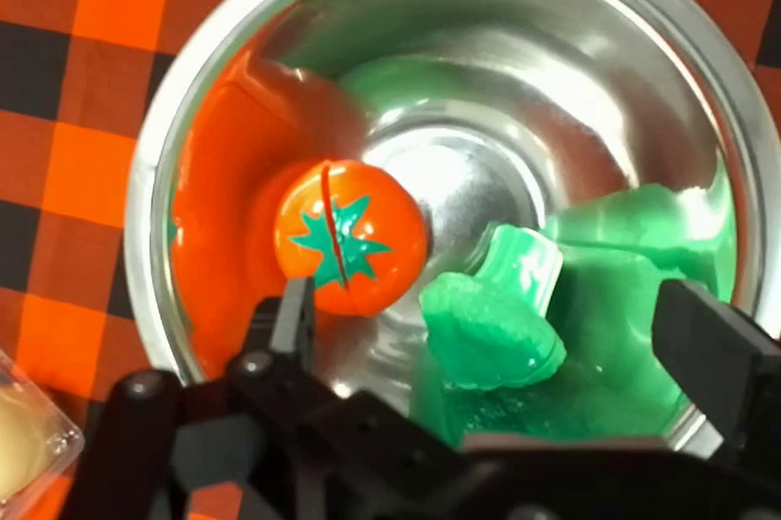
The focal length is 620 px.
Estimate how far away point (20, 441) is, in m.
0.249
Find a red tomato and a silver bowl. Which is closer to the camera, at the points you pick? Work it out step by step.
Red tomato: pixel (351, 236), depth ≈ 22.7 cm
Silver bowl: pixel (771, 178), depth ≈ 17.2 cm
Comparison: 17.2 < 22.7
Answer: silver bowl
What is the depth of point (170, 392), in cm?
10.6
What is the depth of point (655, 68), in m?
0.186
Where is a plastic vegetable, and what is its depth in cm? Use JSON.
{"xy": [490, 329], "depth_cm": 20.6}
